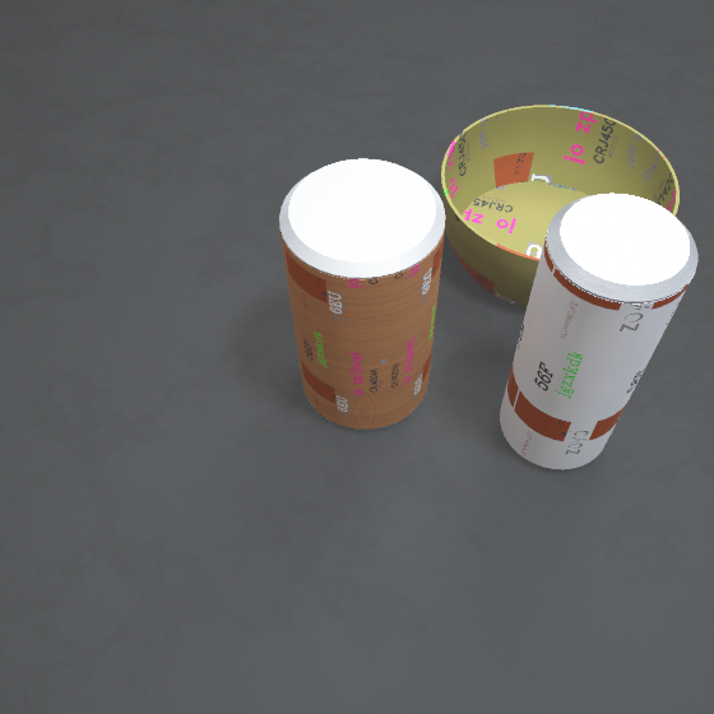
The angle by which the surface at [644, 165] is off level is 85 degrees.
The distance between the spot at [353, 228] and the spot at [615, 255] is 9.6 cm.
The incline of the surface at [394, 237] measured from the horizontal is 0 degrees.
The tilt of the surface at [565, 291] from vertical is 0 degrees.
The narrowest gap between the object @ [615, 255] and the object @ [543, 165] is 3.6 cm.
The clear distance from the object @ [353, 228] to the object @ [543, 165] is 4.6 cm.
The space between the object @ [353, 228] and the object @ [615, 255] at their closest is 3.8 cm.
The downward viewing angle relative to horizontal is 55 degrees.
